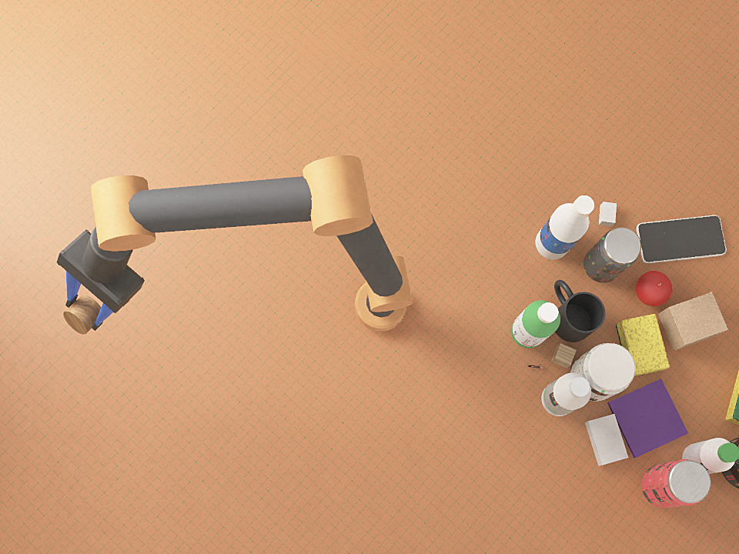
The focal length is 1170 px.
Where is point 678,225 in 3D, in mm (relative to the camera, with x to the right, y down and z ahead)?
(536, -90, 2021)

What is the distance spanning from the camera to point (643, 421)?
193.9cm

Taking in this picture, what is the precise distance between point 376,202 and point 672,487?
67.6cm

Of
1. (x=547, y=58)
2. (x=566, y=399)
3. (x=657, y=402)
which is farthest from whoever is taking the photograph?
(x=547, y=58)

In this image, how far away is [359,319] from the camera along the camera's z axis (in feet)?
6.378

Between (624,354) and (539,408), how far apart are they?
18.1cm

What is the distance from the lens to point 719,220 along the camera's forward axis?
202.7 cm

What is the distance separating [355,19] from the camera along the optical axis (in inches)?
81.89

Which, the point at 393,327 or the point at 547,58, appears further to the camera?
the point at 547,58

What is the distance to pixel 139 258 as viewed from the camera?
6.430 feet

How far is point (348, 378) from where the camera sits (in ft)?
6.350

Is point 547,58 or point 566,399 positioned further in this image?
point 547,58

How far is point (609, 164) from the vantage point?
2047 millimetres

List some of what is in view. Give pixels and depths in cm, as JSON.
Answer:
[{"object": "bottle", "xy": [713, 454], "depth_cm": 181.8}, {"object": "mug", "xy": [578, 313], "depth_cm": 197.9}]

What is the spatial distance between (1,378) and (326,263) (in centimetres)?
56.5

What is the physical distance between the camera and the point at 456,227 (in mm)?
2005

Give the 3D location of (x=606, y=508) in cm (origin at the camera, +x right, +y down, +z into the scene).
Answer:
(39.0, 38.0, 191.3)

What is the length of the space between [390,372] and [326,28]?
2.053 ft
